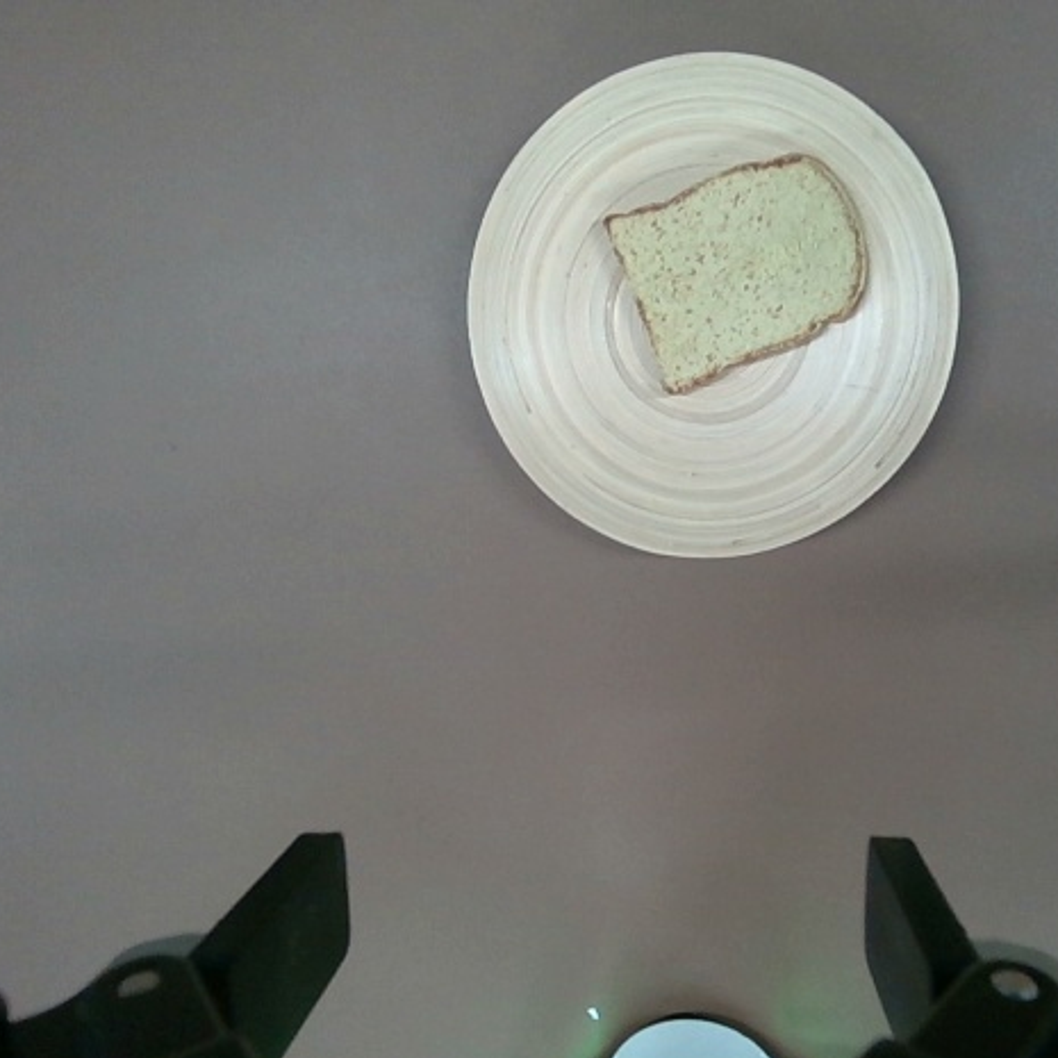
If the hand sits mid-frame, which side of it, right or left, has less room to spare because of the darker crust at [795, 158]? Right
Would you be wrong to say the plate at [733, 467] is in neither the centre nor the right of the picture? Yes
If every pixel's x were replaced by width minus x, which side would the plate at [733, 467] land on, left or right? Left
